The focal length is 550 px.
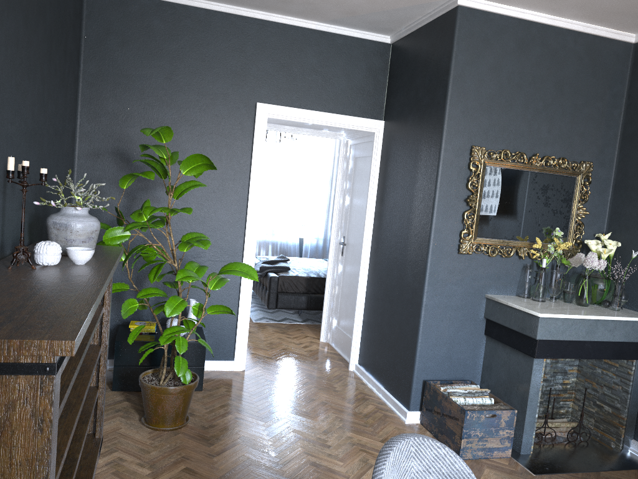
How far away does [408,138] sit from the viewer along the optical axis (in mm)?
4374

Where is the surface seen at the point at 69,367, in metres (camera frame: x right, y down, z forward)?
(-0.94, 0.44, 2.07)

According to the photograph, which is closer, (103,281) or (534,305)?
(103,281)

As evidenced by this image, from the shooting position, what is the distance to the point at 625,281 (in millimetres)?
3982

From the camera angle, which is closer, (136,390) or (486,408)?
(486,408)

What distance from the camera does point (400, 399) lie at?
4.18m

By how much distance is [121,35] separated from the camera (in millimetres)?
4236

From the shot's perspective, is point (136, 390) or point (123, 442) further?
point (136, 390)

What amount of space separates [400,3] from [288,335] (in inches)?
141

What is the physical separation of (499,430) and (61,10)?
3.77 m

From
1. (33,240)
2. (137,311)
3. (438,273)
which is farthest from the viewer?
(137,311)

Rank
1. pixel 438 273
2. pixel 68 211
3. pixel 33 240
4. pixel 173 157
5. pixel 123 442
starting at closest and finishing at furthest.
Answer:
1. pixel 68 211
2. pixel 33 240
3. pixel 123 442
4. pixel 173 157
5. pixel 438 273

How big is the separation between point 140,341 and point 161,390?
734 millimetres

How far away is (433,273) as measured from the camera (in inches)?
156

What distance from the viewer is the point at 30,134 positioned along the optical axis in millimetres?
2797

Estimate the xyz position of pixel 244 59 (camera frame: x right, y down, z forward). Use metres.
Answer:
(-0.61, -1.54, 4.51)

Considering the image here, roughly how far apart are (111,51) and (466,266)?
10.3 ft

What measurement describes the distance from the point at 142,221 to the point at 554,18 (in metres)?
3.16

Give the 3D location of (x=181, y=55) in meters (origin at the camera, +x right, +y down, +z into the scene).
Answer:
(-1.09, -1.53, 4.37)

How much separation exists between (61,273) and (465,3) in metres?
3.10

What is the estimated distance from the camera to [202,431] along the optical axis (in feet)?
11.6

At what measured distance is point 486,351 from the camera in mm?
4122

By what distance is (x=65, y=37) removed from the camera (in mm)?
3549
